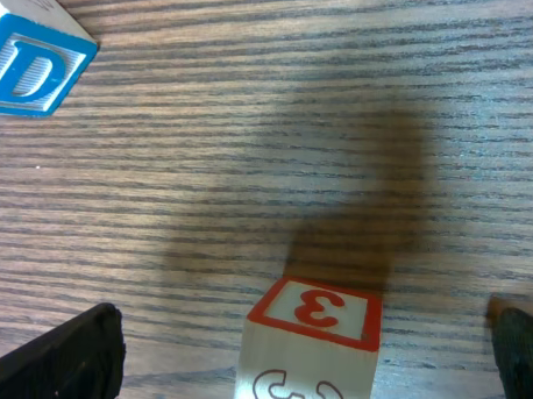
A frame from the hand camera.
Operator: In the end effector frame, what up/down move lines me up with the cube at <21, 48>?
a: down by 64 mm b: up by 64 mm
Robot: b
Operator: how far is the cube at <21, 48> off the gripper centerline, left or right?
a: left by 74 mm b: right by 74 mm
Robot: a
Operator: Tell me the along-axis distance from the gripper's tips to the cube at <21, 48>.
a: 15 mm b: 8 mm c: 28 mm
Robot: c
